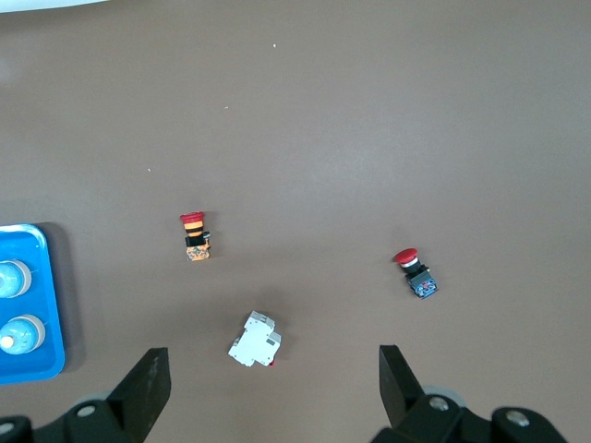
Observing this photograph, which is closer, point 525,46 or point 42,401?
point 525,46

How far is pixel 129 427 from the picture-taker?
115 mm

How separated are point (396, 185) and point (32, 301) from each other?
2.160ft

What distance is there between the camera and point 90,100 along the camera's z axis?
59.7 cm

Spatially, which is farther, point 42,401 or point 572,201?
point 42,401

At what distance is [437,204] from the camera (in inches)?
23.45

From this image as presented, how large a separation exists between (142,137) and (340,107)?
33.5 centimetres

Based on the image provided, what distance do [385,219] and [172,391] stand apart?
1.570 ft

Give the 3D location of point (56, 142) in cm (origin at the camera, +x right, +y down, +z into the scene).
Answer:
(-40.9, -13.7, 60.2)

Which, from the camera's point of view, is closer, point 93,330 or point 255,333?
point 255,333

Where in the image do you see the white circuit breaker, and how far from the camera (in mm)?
(257,340), 581 mm

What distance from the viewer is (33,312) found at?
619 millimetres

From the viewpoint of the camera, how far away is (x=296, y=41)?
22.99 inches

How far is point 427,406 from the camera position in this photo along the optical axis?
10.4cm

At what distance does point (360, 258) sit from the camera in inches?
23.81

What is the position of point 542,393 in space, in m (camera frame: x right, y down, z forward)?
(0.424, 0.296, 0.612)

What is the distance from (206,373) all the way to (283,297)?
19.2 centimetres

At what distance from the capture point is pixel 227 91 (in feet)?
1.94

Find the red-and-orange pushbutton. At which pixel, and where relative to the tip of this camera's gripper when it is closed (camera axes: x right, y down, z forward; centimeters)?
[196, 237], offset (-15.3, -3.6, 41.6)
